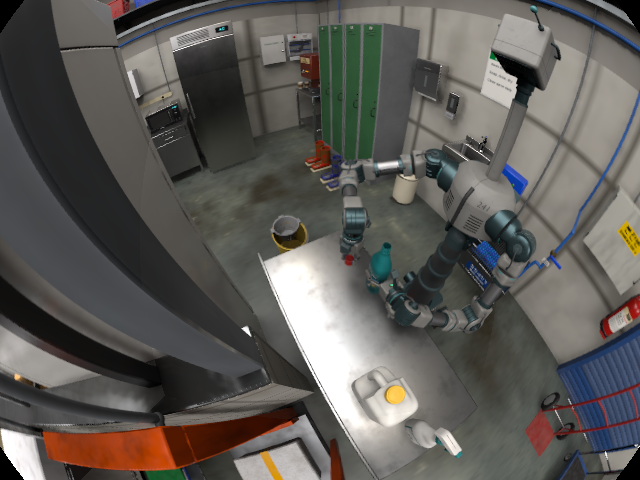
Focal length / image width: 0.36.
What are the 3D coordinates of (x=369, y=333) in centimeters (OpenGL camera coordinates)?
(18.1, -34.2, -77.9)

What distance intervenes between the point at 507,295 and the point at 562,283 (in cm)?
61.0

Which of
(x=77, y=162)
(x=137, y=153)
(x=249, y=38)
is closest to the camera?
(x=77, y=162)

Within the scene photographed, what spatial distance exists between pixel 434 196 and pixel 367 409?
7.504 feet

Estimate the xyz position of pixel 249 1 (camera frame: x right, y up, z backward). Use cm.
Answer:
(-99.4, 336.4, -185.9)

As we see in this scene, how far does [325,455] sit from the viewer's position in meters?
0.94

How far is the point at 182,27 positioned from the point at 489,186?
12.518 ft

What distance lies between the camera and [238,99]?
2373mm

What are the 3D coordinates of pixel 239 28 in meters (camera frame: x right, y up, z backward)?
(-1.151, 3.025, -2.143)

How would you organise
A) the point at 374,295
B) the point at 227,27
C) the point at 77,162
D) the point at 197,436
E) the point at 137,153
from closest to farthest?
the point at 77,162, the point at 197,436, the point at 137,153, the point at 374,295, the point at 227,27

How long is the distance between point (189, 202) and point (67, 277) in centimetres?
300.6

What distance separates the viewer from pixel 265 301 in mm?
1763

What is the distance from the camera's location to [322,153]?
270.1cm

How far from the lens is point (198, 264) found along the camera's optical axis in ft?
2.38

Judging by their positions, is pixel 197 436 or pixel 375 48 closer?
pixel 197 436

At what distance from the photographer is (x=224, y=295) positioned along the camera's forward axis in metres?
0.93

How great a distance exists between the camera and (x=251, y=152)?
3.02 m

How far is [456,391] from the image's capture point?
0.60 m

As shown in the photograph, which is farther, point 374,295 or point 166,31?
point 166,31

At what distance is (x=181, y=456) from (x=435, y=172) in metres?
1.07

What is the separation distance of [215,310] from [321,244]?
818mm

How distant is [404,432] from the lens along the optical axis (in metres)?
0.54
